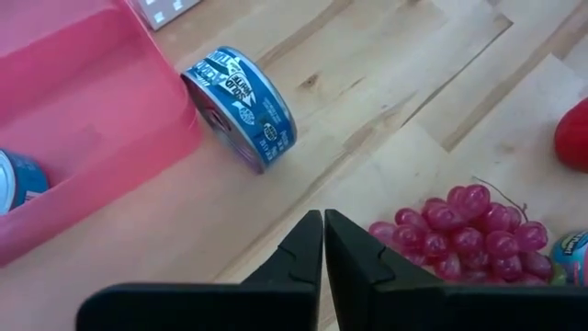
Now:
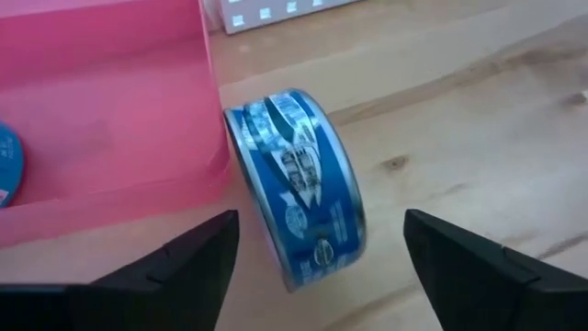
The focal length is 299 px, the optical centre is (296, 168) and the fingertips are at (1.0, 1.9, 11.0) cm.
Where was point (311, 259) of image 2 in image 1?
[265, 137]
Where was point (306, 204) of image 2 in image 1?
[248, 104]
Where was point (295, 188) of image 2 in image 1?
[239, 98]
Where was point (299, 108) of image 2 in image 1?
[226, 55]
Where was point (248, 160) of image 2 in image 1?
[207, 91]
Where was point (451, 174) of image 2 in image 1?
[349, 75]
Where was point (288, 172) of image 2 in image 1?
[232, 90]
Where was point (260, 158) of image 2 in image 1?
[213, 88]
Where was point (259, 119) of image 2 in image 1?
[204, 69]
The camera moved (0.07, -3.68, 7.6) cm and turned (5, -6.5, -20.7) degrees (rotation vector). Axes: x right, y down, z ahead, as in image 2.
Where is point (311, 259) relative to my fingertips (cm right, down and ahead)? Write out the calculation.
Match in image 1: (265, 137)
Lens distortion: small
Corrected for the turn = (265, 137) rotated by (-5, 6.5, 20.7) degrees = (307, 160)
Disparity in y = 160 - 259 = -99 px
Pixels from centre = 160 - 168 = -8 px
Depth = (focal length × move down - pixels from centre × move ahead) / disparity = (299 × (-3.68) - (-8) × 7.6) / (-99) = (-1100.32 - (-60.8)) / (-99) = -1039.52 / (-99) = 10.5 cm
Right of the camera = (x - centre x) × depth / focal length = (311 - 296) × 10.5 / 299 = 0.5 cm
Down from the camera = (y - centre y) × depth / focal length = (259 - 168) × 10.5 / 299 = 3.2 cm
Offset = (right, down, depth) - fingertips = (0.5, 3.2, 10.5) - (1.0, 1.9, 11.0) = (-0.5, 1.3, -0.5) cm
Between the fingers? maybe
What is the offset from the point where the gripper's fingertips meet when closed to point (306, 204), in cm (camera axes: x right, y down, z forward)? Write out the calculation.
Match in image 1: (248, 104)
Lens distortion: small
Corrected for the turn = (248, 104) rotated by (-5, 6.5, 20.7) degrees = (303, 124)
Disparity in y = 124 - 204 = -80 px
Pixels from centre = 124 - 168 = -44 px
Depth = (focal length × move down - pixels from centre × move ahead) / disparity = (299 × (-3.68) - (-44) × 7.6) / (-80) = (-1100.32 - (-334.4)) / (-80) = -765.92 / (-80) = 9.6 cm
Right of the camera = (x - centre x) × depth / focal length = (306 - 296) × 9.6 / 299 = 0.3 cm
Down from the camera = (y - centre y) × depth / focal length = (204 - 168) × 9.6 / 299 = 1.2 cm
Offset = (right, down, depth) - fingertips = (0.3, 1.2, 9.6) - (1.0, 1.9, 11.0) = (-0.7, -0.7, -1.4) cm
Between the fingers? maybe
